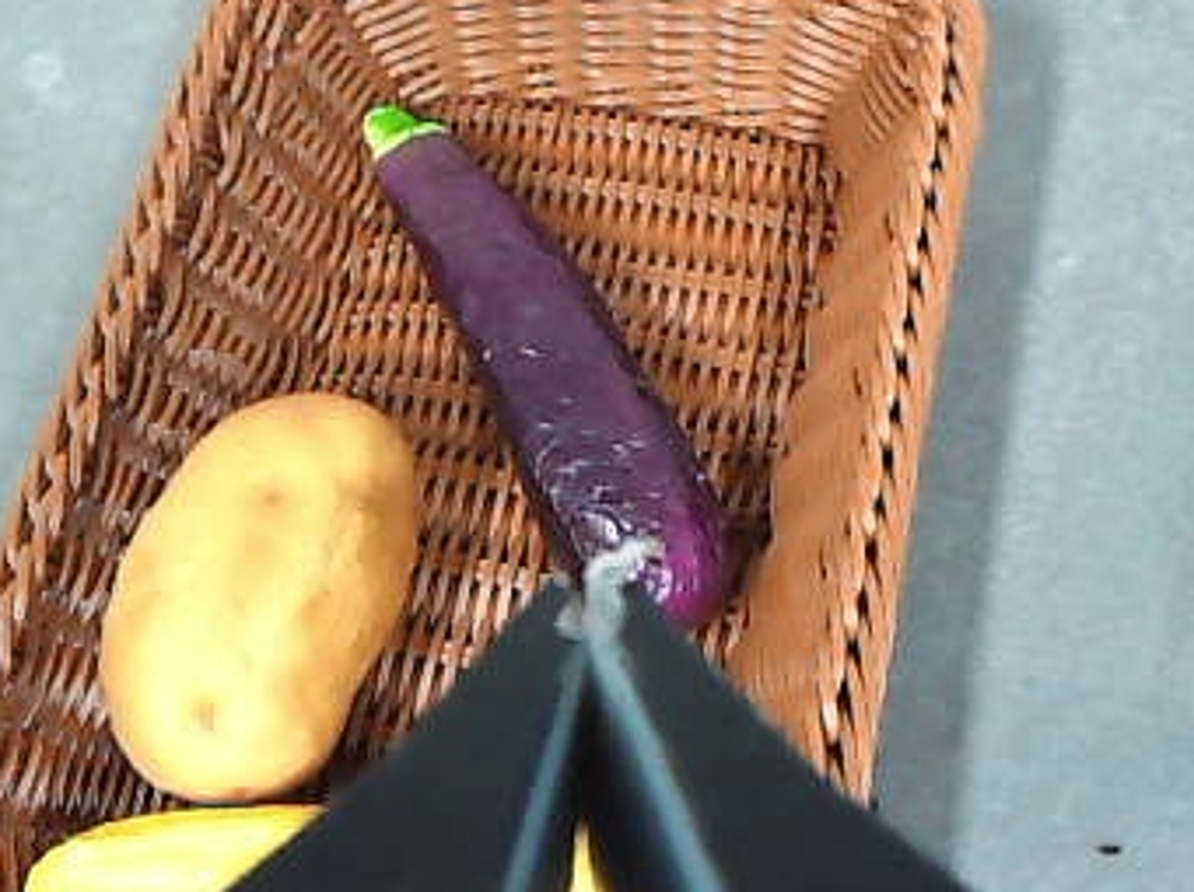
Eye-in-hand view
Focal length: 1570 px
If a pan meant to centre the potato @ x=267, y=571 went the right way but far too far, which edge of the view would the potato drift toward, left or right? right
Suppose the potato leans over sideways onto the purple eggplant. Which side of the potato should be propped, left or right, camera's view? right
